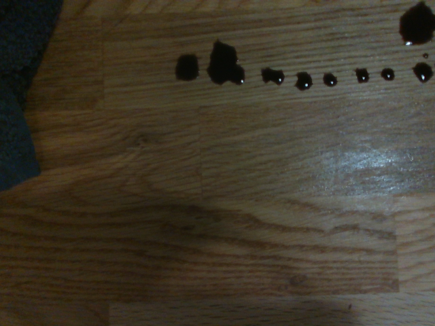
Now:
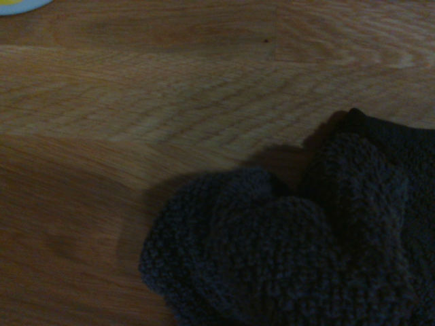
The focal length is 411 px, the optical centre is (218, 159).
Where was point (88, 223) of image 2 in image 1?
out of view
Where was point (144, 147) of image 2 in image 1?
out of view
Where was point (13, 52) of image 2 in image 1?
out of view
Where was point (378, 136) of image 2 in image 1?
out of view
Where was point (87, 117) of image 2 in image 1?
out of view
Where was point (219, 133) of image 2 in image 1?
out of view
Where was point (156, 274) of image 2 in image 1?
out of view
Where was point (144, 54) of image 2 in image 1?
out of view
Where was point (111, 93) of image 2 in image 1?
out of view
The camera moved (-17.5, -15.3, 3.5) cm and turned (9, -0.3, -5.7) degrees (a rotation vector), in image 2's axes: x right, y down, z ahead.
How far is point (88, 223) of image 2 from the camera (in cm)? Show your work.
Same point in image 1: out of view, so can't triangulate
Depth ≈ 21.4 cm
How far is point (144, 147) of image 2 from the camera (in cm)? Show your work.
Same point in image 1: out of view, so can't triangulate
Depth ≈ 22.1 cm
